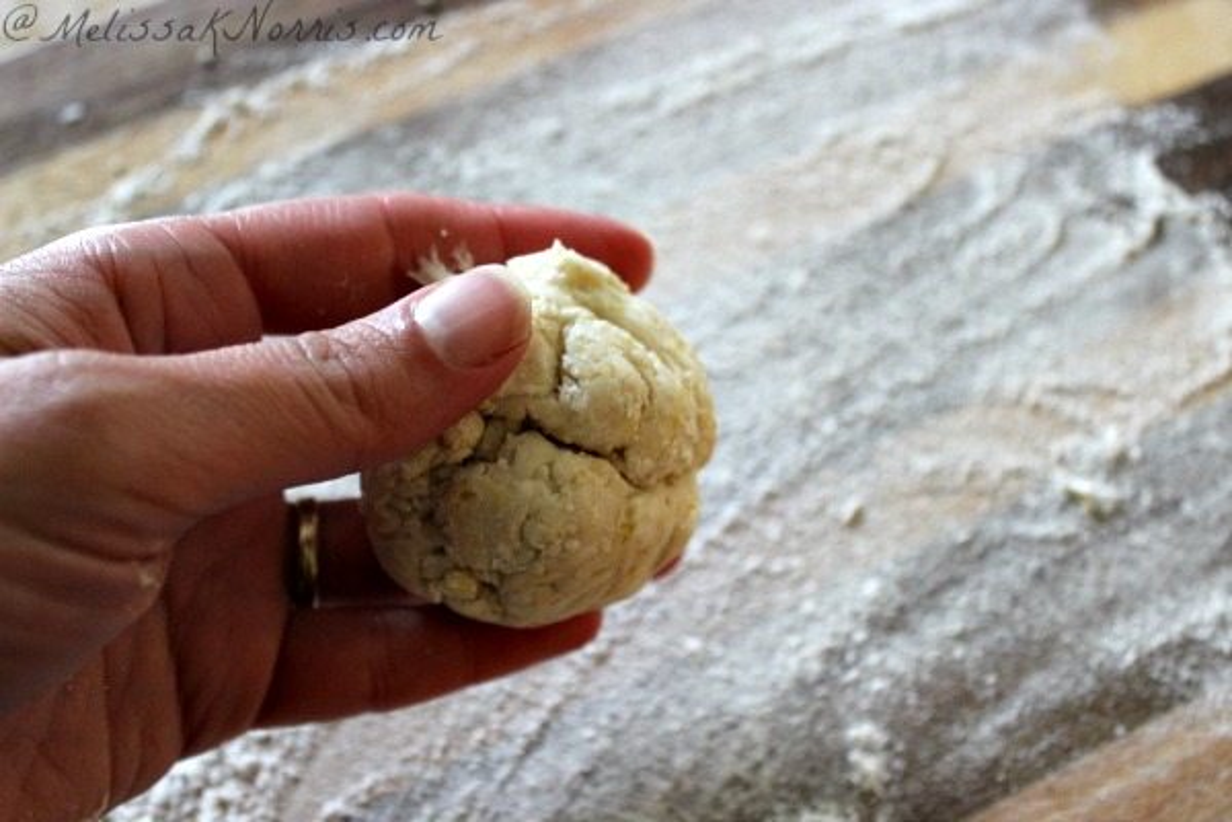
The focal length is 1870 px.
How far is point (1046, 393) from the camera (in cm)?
33.0
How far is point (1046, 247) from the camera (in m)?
0.35
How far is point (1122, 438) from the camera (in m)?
0.32
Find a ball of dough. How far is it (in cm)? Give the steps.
Position in the image: (555, 463)
Edges: (448, 603), (662, 319)
Size in the image = √((662 − 448)² + (603 − 319)²) = 356 px
Real size ≈ 5.0 cm
Distance from the camera = focal length × real size / size in the image = 1870 × 5.0 / 356 = 26.3 cm
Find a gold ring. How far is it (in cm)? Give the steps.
Position in the image: (304, 555)
Edges: (304, 607), (306, 498)
Size in the image = √((306 − 304)² + (607 − 498)²) = 109 px
Real size ≈ 1.7 cm
Distance from the camera = focal length × real size / size in the image = 1870 × 1.7 / 109 = 29.2 cm
